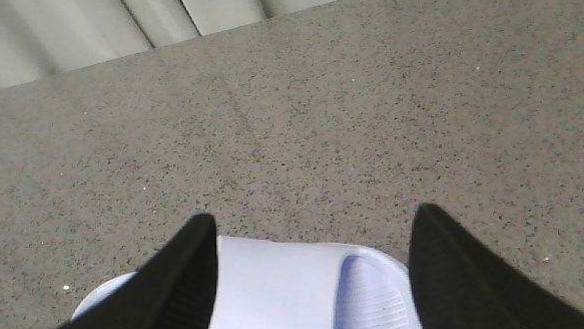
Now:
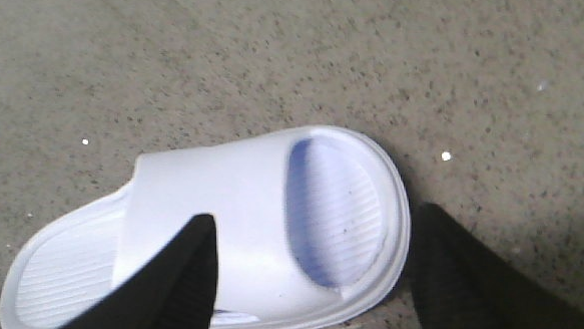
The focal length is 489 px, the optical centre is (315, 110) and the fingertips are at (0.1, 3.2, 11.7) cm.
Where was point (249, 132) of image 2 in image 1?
[301, 238]
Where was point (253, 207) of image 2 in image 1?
[308, 301]
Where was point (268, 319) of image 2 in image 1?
out of view
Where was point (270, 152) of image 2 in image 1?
[326, 259]
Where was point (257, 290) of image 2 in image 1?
out of view
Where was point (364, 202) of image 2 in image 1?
[395, 319]
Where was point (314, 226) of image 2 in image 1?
out of view
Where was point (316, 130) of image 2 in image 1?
[363, 250]
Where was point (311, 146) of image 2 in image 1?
[356, 262]
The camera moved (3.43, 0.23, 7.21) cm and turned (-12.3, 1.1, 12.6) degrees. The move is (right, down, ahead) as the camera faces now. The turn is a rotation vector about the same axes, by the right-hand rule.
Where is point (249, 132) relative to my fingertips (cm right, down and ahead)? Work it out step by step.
Same point in image 1: (301, 238)
Lens distortion: small
With the camera's turn undone = (301, 238) rotated by (12.3, -1.1, -12.6) degrees = (308, 132)
Shift in x = 308 - 249 = 59 px
Pixels from centre = 308 - 315 = -7 px
Depth = (focal length * move right - pixels from centre * move ahead) / shift = (489 * 3.43 - (-7) * 7.21) / 59 = (1677.27 - (-50.47)) / 59 = 1727.74 / 59 = 29.3 cm
Right of the camera = (x - centre x) * depth / focal length = (249 - 315) * 29.3 / 489 = -4.0 cm
Down from the camera = (y - centre y) * depth / focal length = (132 - 110) * 29.3 / 489 = 1.3 cm
Offset = (right, down, depth) - fingertips = (-4.0, 1.3, 29.3) - (0.1, 3.2, 11.7) = (-4.1, -1.9, 17.6) cm
Between the fingers? no
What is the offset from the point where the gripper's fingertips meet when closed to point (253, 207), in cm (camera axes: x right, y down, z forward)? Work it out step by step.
Same point in image 1: (308, 301)
Lens distortion: small
With the camera's turn undone = (308, 301) rotated by (12.3, -1.1, -12.6) degrees = (328, 187)
Shift in x = 328 - 253 = 75 px
Pixels from centre = 328 - 315 = 13 px
Depth = (focal length * move right - pixels from centre * move ahead) / shift = (489 * 3.43 - 13 * 7.21) / 75 = (1677.27 - 93.73) / 75 = 1583.54 / 75 = 21.1 cm
Right of the camera = (x - centre x) * depth / focal length = (253 - 315) * 21.1 / 489 = -2.7 cm
Down from the camera = (y - centre y) * depth / focal length = (207 - 110) * 21.1 / 489 = 4.2 cm
Offset = (right, down, depth) - fingertips = (-2.7, 4.2, 21.1) - (0.1, 3.2, 11.7) = (-2.8, 1.0, 9.4) cm
Between the fingers? no
